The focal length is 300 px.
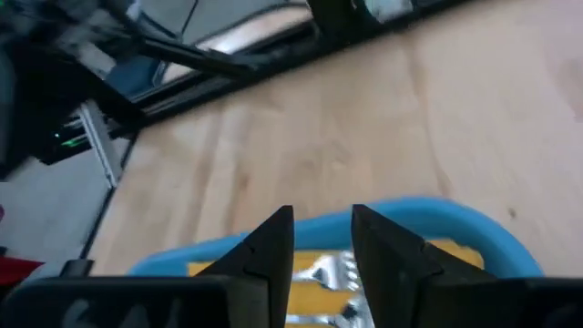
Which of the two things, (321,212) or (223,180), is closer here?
(321,212)

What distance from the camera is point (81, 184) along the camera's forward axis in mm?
2277

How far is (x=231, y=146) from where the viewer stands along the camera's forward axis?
13.65 inches

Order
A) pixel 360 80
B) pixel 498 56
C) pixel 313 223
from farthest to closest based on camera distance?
pixel 360 80 > pixel 498 56 > pixel 313 223

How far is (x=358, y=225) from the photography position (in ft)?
0.310

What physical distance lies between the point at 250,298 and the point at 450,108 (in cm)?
24.3

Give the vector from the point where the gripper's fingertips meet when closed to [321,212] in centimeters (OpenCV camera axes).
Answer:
(1.3, 2.0, 13.6)

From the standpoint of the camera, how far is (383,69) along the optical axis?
0.293 meters

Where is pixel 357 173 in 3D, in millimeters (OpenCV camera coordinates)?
(54, 7, 248)

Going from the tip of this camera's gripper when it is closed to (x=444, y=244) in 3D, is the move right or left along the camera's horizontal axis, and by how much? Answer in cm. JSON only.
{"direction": "right", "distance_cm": 7.5}

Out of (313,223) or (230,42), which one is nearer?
(313,223)

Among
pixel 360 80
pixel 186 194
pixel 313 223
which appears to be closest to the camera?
pixel 313 223

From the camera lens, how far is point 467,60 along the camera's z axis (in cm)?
25.1

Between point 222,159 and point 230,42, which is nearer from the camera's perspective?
point 222,159

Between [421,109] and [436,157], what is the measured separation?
0.162ft

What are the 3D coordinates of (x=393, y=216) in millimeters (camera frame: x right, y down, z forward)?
(66, 33, 194)

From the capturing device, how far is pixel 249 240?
0.247 feet

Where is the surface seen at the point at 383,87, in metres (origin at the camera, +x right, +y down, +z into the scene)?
(0.087, -0.074, 0.281)

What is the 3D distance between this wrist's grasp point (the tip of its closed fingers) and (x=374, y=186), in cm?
13.6

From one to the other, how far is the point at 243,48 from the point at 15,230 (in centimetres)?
307.1

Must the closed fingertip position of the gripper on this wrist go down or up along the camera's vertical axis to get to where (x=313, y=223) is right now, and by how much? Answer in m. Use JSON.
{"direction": "down", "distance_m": 0.024}

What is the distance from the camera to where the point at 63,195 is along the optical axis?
2331 mm

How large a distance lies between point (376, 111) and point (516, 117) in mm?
105

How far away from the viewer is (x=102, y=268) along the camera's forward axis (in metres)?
0.345

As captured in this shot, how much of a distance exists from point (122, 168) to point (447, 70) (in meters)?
0.447

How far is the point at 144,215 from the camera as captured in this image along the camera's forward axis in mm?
359

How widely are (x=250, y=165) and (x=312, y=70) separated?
0.134m
